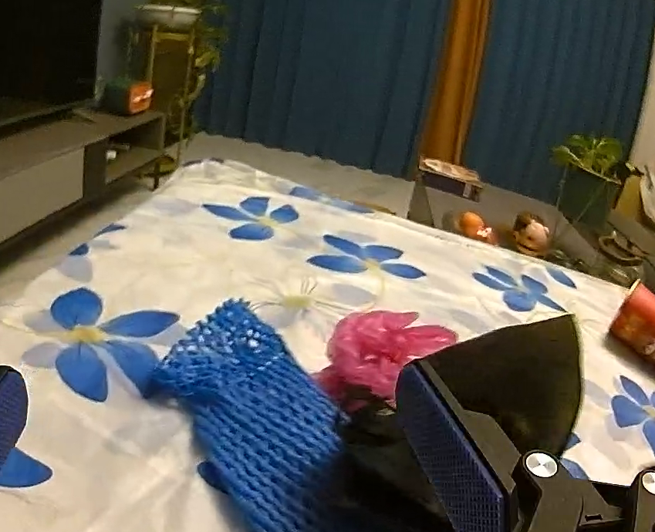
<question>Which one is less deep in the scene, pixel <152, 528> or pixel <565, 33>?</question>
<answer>Pixel <152, 528> is the nearer one.</answer>
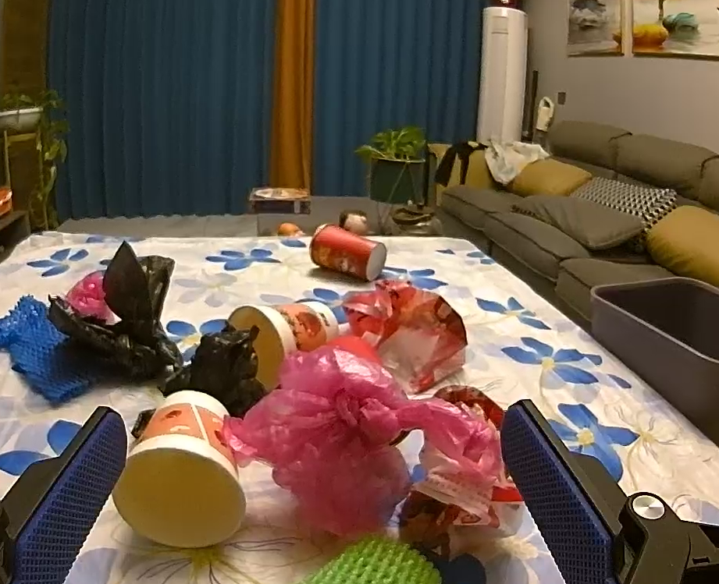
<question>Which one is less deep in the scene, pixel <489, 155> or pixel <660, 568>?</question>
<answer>Pixel <660, 568> is the nearer one.</answer>
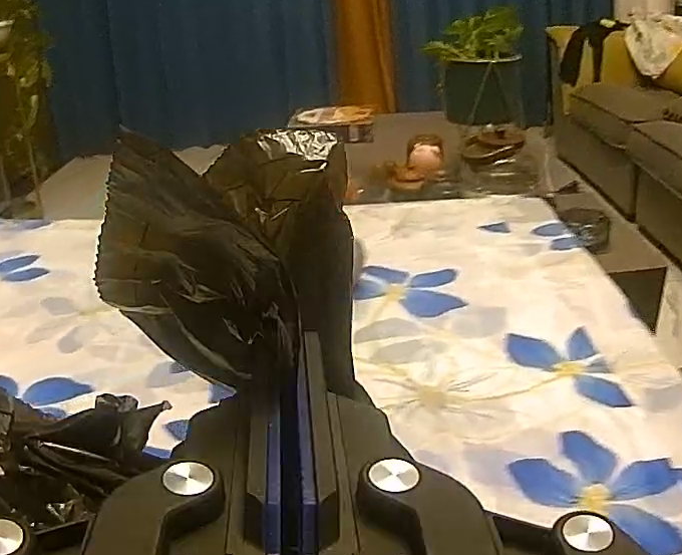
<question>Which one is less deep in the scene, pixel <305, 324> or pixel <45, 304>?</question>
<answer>Pixel <305, 324> is the nearer one.</answer>
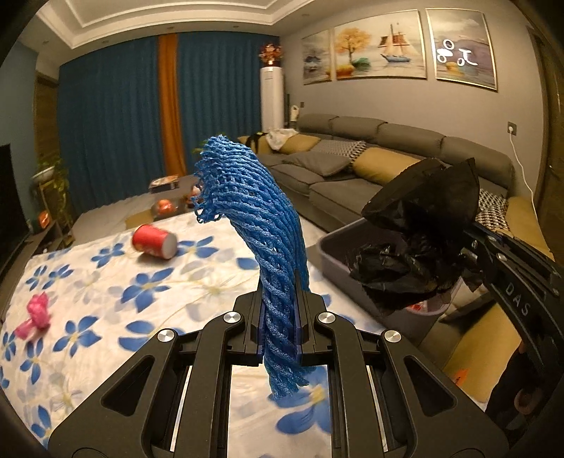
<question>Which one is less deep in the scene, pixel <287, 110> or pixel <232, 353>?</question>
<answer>Pixel <232, 353> is the nearer one.</answer>
